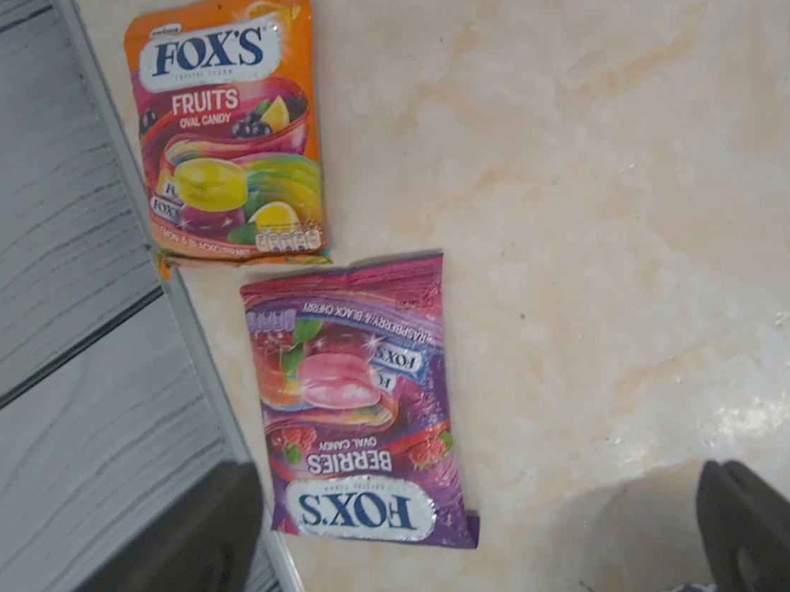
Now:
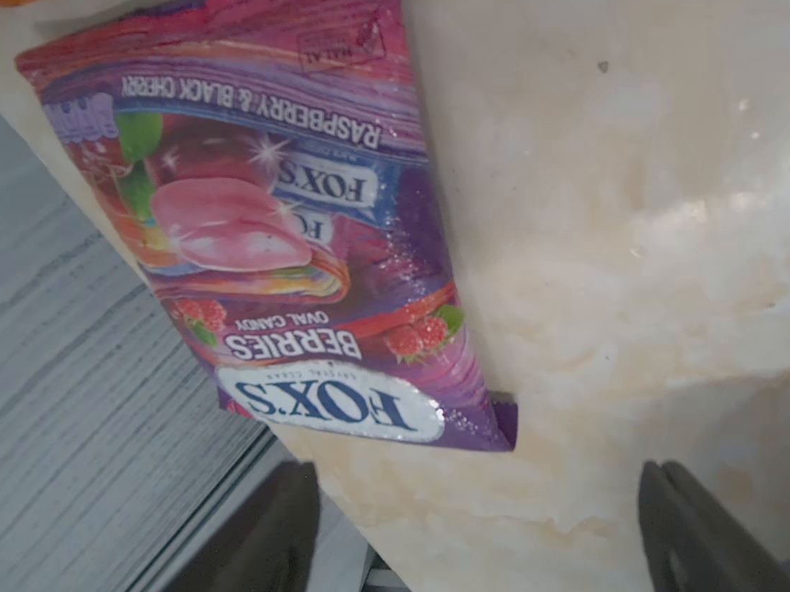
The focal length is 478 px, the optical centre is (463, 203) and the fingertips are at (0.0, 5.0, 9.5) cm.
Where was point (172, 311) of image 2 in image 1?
[276, 439]
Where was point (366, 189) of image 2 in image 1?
[416, 362]
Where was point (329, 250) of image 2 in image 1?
[390, 394]
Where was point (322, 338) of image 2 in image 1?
[369, 458]
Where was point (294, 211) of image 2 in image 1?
[377, 372]
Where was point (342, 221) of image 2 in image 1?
[401, 378]
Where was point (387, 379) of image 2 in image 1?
[405, 484]
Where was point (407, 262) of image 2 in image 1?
[430, 402]
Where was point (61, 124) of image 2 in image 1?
[258, 322]
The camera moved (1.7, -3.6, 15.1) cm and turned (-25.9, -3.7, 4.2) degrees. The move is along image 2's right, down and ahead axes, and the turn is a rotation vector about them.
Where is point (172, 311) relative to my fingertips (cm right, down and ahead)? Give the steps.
In image 1: (276, 439)
Lens distortion: small
With the camera's turn undone = (276, 439) rotated by (25.9, 3.7, -4.2) degrees = (337, 214)
Parallax in x = 337 - 172 = 165 px
Pixels from centre = 337 - 463 = -126 px
Depth = (focal length × move right - pixels from centre × move ahead) / parallax = (478 × 1.7 - (-126) × 15.1) / 165 = (812.6 - (-1902.6)) / 165 = 2715.2 / 165 = 16.5 cm
Right of the camera ≈ -10.1 cm
Down from the camera ≈ 3.5 cm
From the fingertips = (right, down, depth) - fingertips = (-10.1, 3.5, 16.5) - (0.0, 5.0, 9.5) = (-10.1, -1.5, 7.0) cm
Between the fingers? no
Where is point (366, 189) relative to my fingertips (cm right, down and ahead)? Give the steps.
In image 1: (416, 362)
Lens distortion: small
With the camera's turn undone = (416, 362) rotated by (25.9, 3.7, -4.2) degrees = (452, 142)
Parallax in x = 452 - 366 = 86 px
Pixels from centre = 452 - 463 = -11 px
Depth = (focal length × move right - pixels from centre × move ahead) / parallax = (478 × 1.7 - (-11) × 15.1) / 86 = (812.6 - (-166.1)) / 86 = 978.7 / 86 = 11.4 cm
Right of the camera = (x - centre x) × depth / focal length = (366 - 463) × 11.4 / 478 = -2.3 cm
Down from the camera = (y - centre y) × depth / focal length = (189 - 203) × 11.4 / 478 = -0.3 cm
From the fingertips = (right, down, depth) - fingertips = (-2.3, -0.3, 11.4) - (0.0, 5.0, 9.5) = (-2.3, -5.3, 1.9) cm
Between the fingers? no
